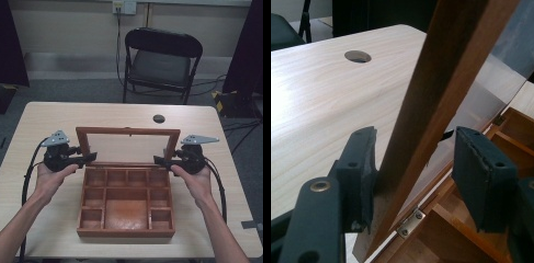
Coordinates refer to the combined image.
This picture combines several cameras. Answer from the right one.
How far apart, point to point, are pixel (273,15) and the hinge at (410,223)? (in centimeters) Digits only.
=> 118.3
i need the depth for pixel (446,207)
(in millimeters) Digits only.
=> 238
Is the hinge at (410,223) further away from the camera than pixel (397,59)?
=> no
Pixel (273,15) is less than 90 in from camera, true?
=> yes
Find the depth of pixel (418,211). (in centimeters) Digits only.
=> 17.0
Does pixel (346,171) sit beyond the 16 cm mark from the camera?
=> no
